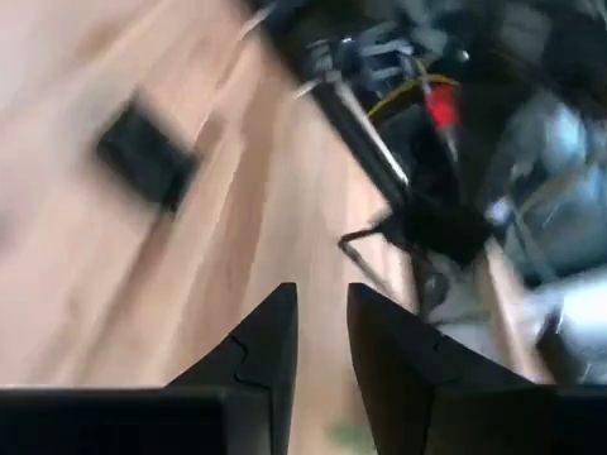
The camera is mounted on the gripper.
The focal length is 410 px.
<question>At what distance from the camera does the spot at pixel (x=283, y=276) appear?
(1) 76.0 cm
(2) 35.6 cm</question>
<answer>2</answer>
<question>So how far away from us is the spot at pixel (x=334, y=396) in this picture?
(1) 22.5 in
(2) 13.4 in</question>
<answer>2</answer>
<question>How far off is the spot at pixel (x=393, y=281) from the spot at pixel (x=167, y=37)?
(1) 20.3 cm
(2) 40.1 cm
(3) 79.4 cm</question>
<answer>2</answer>
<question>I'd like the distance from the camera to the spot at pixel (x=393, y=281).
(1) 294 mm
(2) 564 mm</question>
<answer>2</answer>
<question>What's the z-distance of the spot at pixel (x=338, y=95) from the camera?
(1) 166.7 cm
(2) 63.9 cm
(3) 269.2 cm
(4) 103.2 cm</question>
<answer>2</answer>
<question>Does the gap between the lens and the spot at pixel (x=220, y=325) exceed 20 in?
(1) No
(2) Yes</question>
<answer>1</answer>
